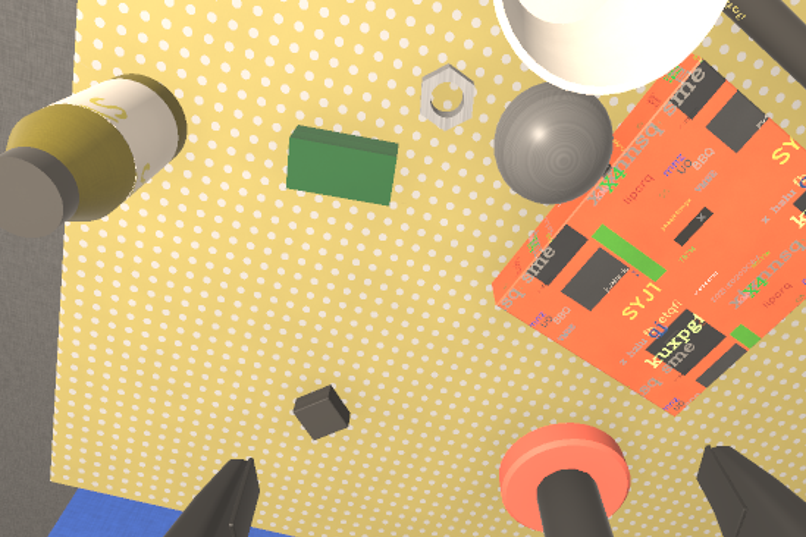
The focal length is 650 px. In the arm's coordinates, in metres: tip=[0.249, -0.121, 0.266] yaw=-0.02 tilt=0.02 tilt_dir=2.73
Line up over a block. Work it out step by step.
Block: pixel (341, 165)
Where the gripper would land: (441, 109)
Gap right in the picture ≈ -0.050 m
Gap up in the picture ≈ -0.021 m
Picture right, in the arm's axes = (cos(yaw), sin(yaw)) = (cos(-0.02), sin(-0.02)) = (1.000, -0.020)
Picture up, in the arm's axes = (-sin(yaw), cos(yaw)) = (0.020, 1.000)
Move = gap right × picture right + gap up × picture up = -0.050 × (1.000, -0.020) + (-0.021) × (0.020, 1.000) = (-0.050, -0.020) m
Goal = tip + move = (0.249, -0.121) + (-0.050, -0.020) = (0.199, -0.141) m
Length of the move = √((-0.050)² + (-0.020)²) = 0.054 m
Already lined up (within 0.02 m)? 0.054 ≥ 0.02, so no
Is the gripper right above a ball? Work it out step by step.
Ball: pixel (552, 144)
Where the gripper would land: (441, 109)
Gap right in the picture ≈ 0.048 m
Gap up in the picture ≈ -0.004 m
Picture right, in the arm's axes = (cos(yaw), sin(yaw)) = (cos(-0.02), sin(-0.02)) = (1.000, -0.020)
Picture up, in the arm's axes = (-sin(yaw), cos(yaw)) = (0.020, 1.000)
Move = gap right × picture right + gap up × picture up = 0.048 × (1.000, -0.020) + (-0.004) × (0.020, 1.000) = (0.048, -0.005) m
Goal = tip + move = (0.249, -0.121) + (0.048, -0.005) = (0.297, -0.126) m
Length of the move = √(0.048² + (-0.005)²) = 0.048 m
Lined up (within 0.02 m)? 0.048 ≥ 0.02, so no
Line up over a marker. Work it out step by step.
Marker: pixel (803, 56)
Where the gripper would land: (441, 109)
Gap right in the picture ≈ 0.171 m
Gap up in the picture ≈ 0.026 m
Picture right, in the arm's axes = (cos(yaw), sin(yaw)) = (cos(-0.02), sin(-0.02)) = (1.000, -0.020)
Picture up, in the arm's axes = (-sin(yaw), cos(yaw)) = (0.020, 1.000)
Move = gap right × picture right + gap up × picture up = 0.171 × (1.000, -0.020) + 0.026 × (0.020, 1.000) = (0.172, 0.023) m
Goal = tip + move = (0.249, -0.121) + (0.172, 0.023) = (0.421, -0.098) m
Length of the move = √(0.172² + 0.023²) = 0.174 m
Already lined up (within 0.02 m)? 0.174 ≥ 0.02, so no
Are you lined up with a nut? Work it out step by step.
Nut: pixel (455, 115)
Where the gripper would land: (441, 109)
Gap right in the picture ≈ 0.007 m
Gap up in the picture ≈ 0.000 m
Picture right, in the arm's axes = (cos(yaw), sin(yaw)) = (cos(-0.02), sin(-0.02)) = (1.000, -0.020)
Picture up, in the arm's axes = (-sin(yaw), cos(yaw)) = (0.020, 1.000)
Move = gap right × picture right + gap up × picture up = 0.007 × (1.000, -0.020) + 0.000 × (0.020, 1.000) = (0.007, 0.000) m
Goal = tip + move = (0.249, -0.121) + (0.007, 0.000) = (0.256, -0.121) m
Length of the move = √(0.007² + 0.000²) = 0.007 m
Lined up (within 0.02 m)? 0.007 < 0.02, so yes
